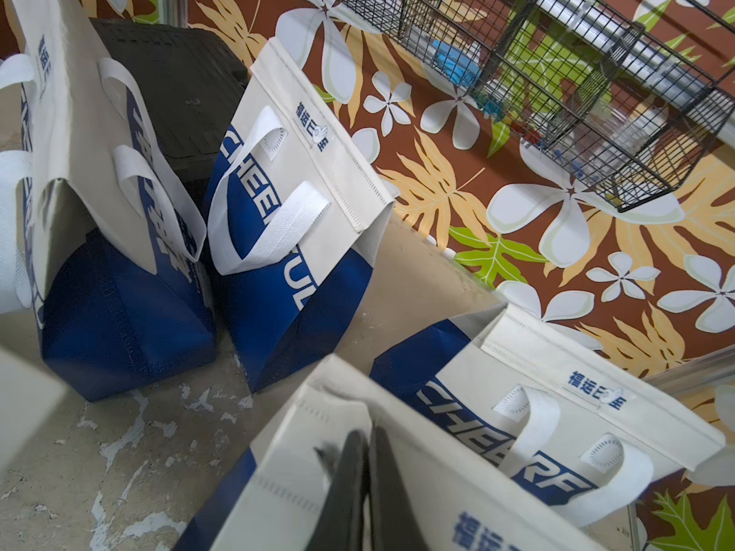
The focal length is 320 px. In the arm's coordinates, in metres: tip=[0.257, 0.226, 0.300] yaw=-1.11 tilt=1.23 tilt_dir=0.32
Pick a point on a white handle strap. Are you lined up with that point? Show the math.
White handle strap: pixel (293, 219)
Where the gripper would land, going straight down: (248, 533)
Gap right in the image ~ -0.034 m (as if seen from straight overhead; perspective puts the point's pixel right of the landing spot)
Gap up in the image ~ 0.154 m
Image right, in the arm's axes = (cos(yaw), sin(yaw)) = (cos(-1.11), sin(-1.11)) = (0.445, -0.896)
Image up, in the arm's axes = (-sin(yaw), cos(yaw)) = (0.896, 0.445)
Move = gap right * image right + gap up * image up = -0.034 * (0.445, -0.896) + 0.154 * (0.896, 0.445) = (0.123, 0.099) m
Goal = tip + move = (0.257, 0.226) + (0.123, 0.099) = (0.380, 0.325) m
Length of the move = sqrt(0.123**2 + 0.099**2) = 0.158 m
Lined up (within 0.02 m)? 0.158 >= 0.02, so no
